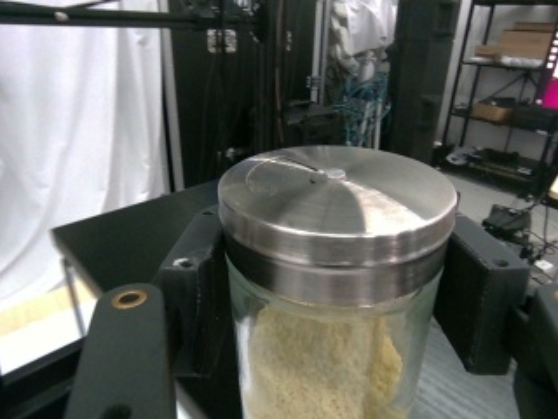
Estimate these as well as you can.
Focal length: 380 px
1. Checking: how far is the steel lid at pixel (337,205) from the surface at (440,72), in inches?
A straight line from the steel lid at pixel (337,205) to the surface at (440,72) would be 95.7 in long.
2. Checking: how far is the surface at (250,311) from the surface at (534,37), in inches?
A straight line from the surface at (250,311) to the surface at (534,37) would be 120.1 in long.
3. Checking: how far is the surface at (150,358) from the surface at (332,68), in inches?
A straight line from the surface at (150,358) to the surface at (332,68) would be 106.8 in long.
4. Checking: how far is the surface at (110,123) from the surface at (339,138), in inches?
A straight line from the surface at (110,123) to the surface at (339,138) would be 46.1 in long.
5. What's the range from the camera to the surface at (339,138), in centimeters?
The camera sees the surface at (339,138) at a depth of 212.7 cm.
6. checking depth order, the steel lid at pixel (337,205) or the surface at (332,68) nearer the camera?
Between the steel lid at pixel (337,205) and the surface at (332,68), the one closer to the camera is the steel lid at pixel (337,205).
